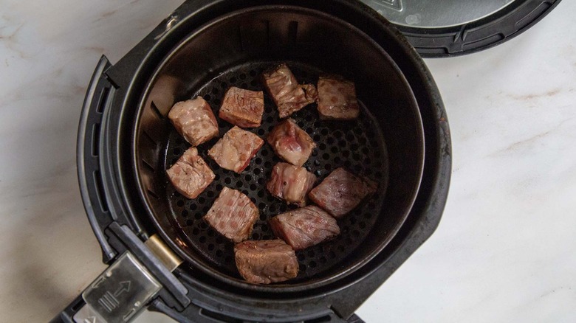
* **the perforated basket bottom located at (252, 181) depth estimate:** 45.5 centimetres.
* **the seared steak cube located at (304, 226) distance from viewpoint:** 43.3 centimetres.
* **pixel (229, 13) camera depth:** 40.2 centimetres.
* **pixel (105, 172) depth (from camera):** 36.5 centimetres.
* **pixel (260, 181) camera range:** 45.6 centimetres.
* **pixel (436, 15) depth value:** 46.7 centimetres.
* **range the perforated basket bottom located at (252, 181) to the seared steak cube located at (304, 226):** 5.7 centimetres.
